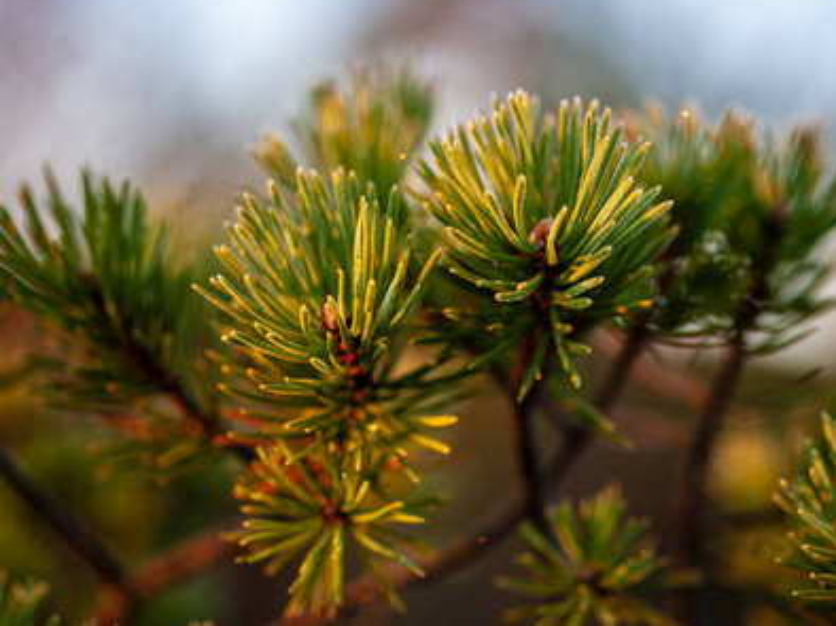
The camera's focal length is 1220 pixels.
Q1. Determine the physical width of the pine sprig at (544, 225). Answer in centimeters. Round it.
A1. 7 centimeters

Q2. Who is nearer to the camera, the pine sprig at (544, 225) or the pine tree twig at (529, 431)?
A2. the pine sprig

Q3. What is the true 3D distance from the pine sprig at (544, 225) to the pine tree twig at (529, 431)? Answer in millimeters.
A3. 83 millimeters

